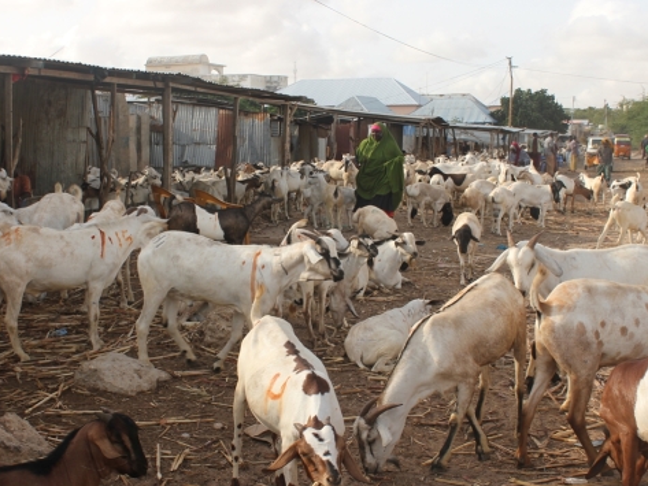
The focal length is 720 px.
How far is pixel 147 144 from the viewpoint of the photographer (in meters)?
22.2

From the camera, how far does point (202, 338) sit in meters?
8.05

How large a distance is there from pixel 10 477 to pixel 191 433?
2.33 meters

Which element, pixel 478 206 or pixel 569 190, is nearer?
pixel 478 206

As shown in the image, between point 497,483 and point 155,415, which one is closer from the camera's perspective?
point 497,483

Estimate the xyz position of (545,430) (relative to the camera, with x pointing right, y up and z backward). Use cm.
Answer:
(182, -154, -606)

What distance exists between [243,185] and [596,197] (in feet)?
39.6

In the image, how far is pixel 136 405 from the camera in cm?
618

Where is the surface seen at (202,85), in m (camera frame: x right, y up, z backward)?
(-2.46, 3.18, -14.46)

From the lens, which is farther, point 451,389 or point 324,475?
point 451,389

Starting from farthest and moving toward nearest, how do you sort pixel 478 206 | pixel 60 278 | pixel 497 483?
1. pixel 478 206
2. pixel 60 278
3. pixel 497 483

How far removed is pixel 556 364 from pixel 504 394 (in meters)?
1.27

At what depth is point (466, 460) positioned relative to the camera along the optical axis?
5501 mm

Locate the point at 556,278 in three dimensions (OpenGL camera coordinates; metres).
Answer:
(2.34, -0.36, -7.46)

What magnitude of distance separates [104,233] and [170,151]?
672 cm

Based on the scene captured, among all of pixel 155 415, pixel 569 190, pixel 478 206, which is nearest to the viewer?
pixel 155 415

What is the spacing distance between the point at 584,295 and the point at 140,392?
3.83 meters

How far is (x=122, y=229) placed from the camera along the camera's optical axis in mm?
8001

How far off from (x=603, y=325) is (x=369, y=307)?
15.7 ft

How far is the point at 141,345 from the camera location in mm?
7119

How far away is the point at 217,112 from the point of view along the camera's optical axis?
24435mm

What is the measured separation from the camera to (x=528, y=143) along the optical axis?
50178 millimetres

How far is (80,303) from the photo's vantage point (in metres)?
9.38
